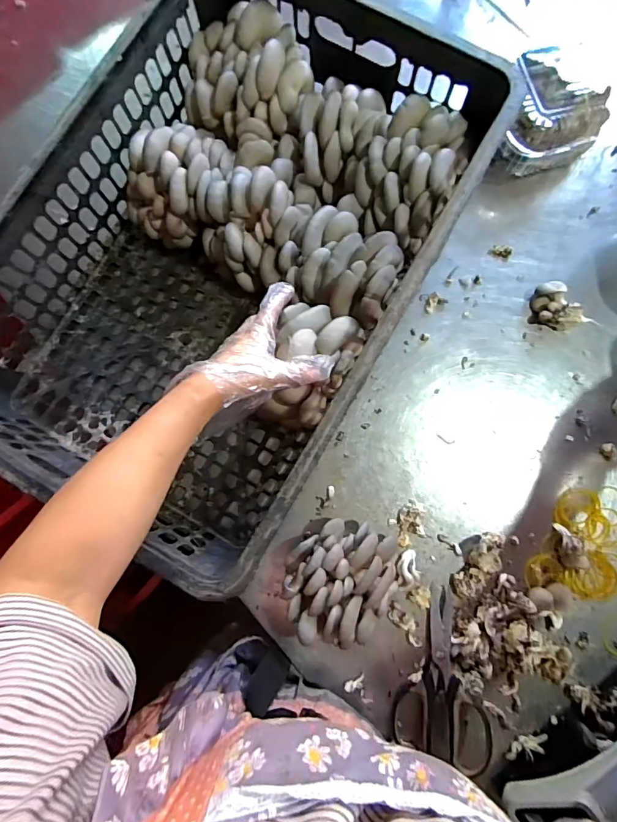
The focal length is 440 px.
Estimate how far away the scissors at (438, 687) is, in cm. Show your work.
Opposite edges: (431, 588), (486, 770)
Actual size across the line of sight ≈ 21.8 cm
Apparent size = √((486 - 431)² + (770 - 588)²) = 190 px
Depth = focal length · actual size / apparent size = 440 · 21.8 / 190 = 50.5 cm
